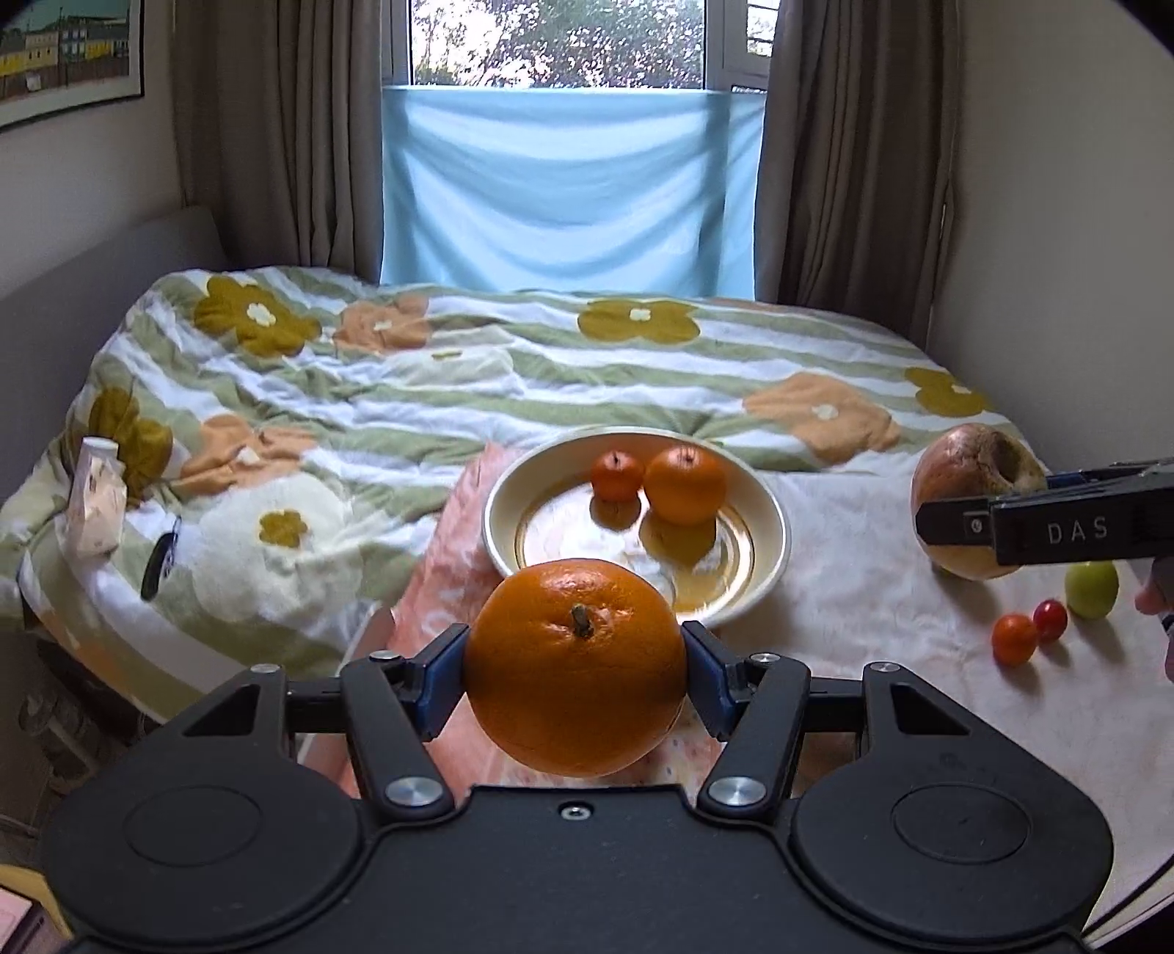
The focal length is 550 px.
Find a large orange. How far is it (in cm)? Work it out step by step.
Pixel: (572, 650)
Edge pixels: (463, 668), (685, 668)
Span in pixels = 685 - 463 = 222 px
Actual span ~ 5.2 cm
Depth = focal length * actual span / span in pixels = 550 * 5.2 / 222 = 12.9 cm
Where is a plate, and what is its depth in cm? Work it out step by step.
Pixel: (544, 514)
Edge pixels: (497, 481), (789, 554)
Span in pixels = sqrt((789 - 497)**2 + (554 - 481)**2) = 301 px
Actual span ~ 20.0 cm
Depth = focal length * actual span / span in pixels = 550 * 20.0 / 301 = 36.5 cm
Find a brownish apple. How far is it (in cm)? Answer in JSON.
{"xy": [972, 459], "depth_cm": 18.4}
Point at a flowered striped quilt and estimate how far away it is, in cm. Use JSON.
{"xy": [291, 419], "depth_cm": 88.5}
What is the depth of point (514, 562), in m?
0.34
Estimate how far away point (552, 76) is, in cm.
118.7
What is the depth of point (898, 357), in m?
1.11
